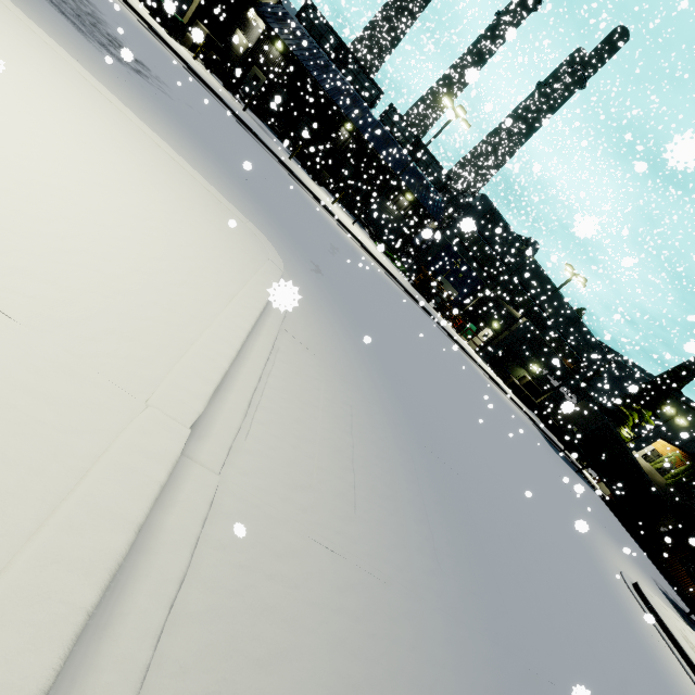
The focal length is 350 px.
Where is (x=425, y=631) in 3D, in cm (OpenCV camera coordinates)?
(71, 258, 316)

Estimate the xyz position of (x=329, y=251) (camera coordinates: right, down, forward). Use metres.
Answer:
(-0.66, -3.55, 12.83)

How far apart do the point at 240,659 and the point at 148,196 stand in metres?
4.77

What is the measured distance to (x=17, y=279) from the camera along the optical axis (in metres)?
2.21

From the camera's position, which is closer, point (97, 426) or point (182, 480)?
point (97, 426)

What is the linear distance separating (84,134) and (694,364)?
266ft

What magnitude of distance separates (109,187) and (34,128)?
0.78 metres

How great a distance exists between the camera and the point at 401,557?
3.63 m

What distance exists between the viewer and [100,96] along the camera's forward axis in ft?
18.0

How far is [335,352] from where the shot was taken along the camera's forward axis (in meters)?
6.25

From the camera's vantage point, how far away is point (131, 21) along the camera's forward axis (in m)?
15.2

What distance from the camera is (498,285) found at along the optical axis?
35.2 metres

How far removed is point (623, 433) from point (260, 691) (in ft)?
152

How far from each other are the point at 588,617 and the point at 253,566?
777cm

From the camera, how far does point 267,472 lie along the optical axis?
10.1 ft

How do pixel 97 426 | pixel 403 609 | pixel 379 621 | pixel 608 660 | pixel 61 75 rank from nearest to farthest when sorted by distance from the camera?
pixel 97 426 → pixel 379 621 → pixel 403 609 → pixel 61 75 → pixel 608 660

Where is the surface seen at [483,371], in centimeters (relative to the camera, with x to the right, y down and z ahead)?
(1029, 184, 2623)

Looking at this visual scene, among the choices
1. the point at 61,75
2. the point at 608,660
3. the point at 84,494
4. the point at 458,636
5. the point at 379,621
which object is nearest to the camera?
the point at 84,494

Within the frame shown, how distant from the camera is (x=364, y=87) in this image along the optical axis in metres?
37.1

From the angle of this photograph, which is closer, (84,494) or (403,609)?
(84,494)

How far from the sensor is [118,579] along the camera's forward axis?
173 centimetres

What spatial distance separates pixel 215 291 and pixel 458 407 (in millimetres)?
9025
